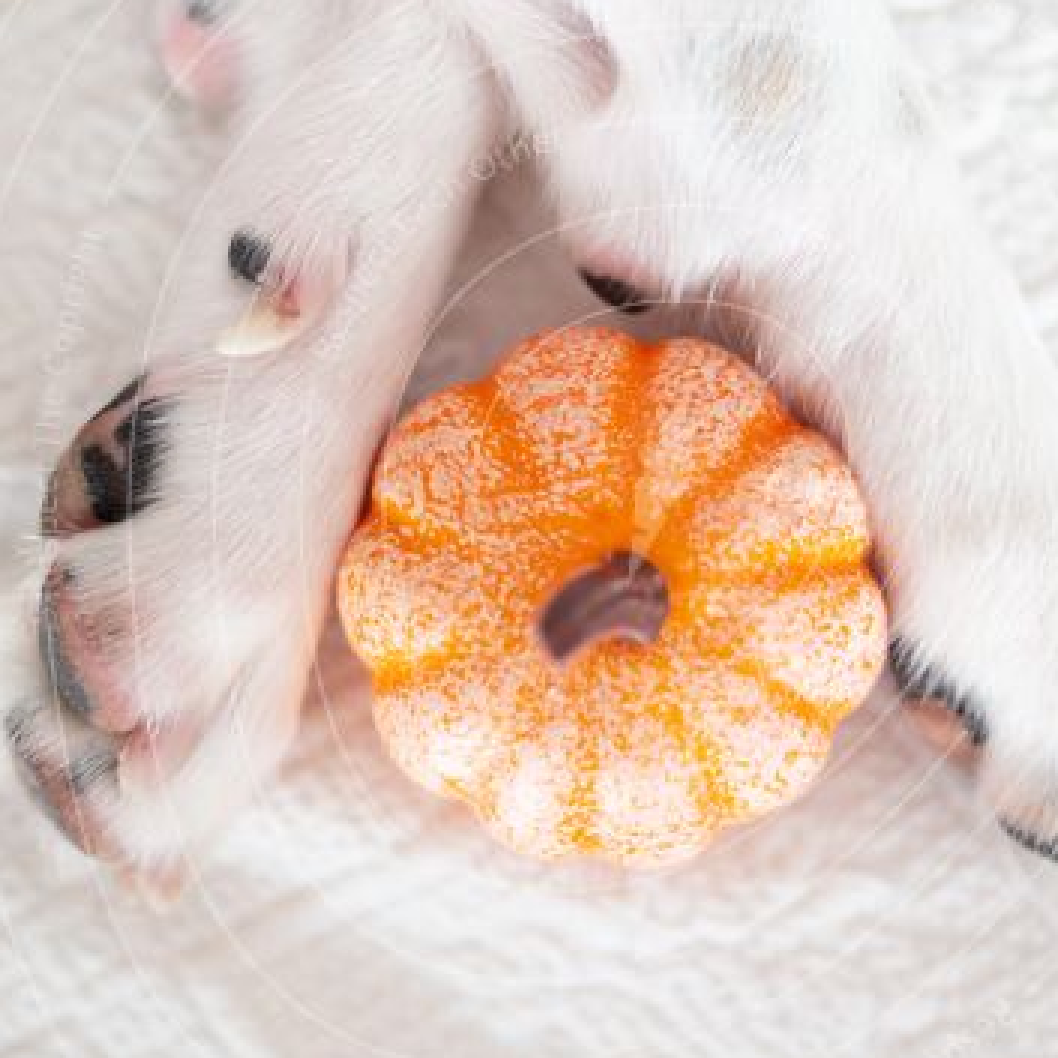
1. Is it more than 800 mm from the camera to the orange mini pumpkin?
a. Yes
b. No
b
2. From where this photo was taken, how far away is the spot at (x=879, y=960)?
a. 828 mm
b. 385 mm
b
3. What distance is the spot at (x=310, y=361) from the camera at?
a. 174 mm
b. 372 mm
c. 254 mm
b
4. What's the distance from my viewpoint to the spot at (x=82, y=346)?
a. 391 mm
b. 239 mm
a
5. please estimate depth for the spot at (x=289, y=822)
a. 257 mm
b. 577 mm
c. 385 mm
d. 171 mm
c
